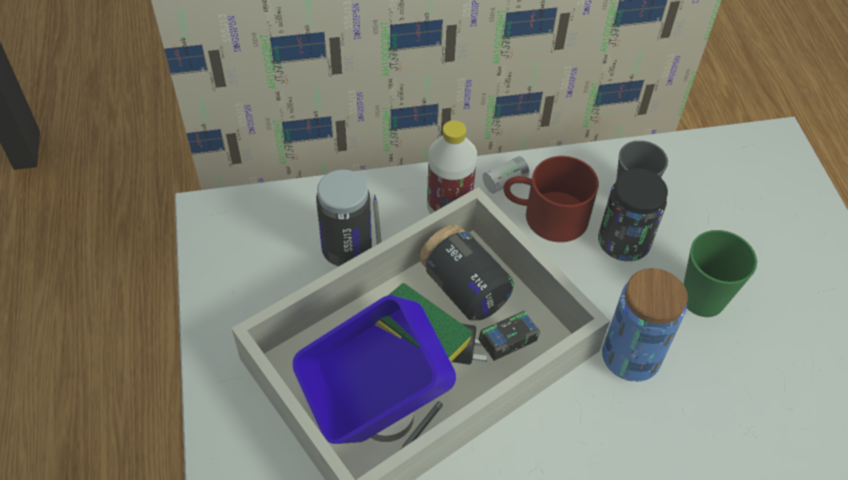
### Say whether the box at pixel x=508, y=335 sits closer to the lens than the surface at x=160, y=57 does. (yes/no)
Yes

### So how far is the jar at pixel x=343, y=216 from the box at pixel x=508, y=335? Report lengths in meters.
0.25

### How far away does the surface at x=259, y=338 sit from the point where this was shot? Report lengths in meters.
1.16

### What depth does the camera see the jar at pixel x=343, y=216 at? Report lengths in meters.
1.19

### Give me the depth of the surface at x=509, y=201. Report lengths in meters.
1.36

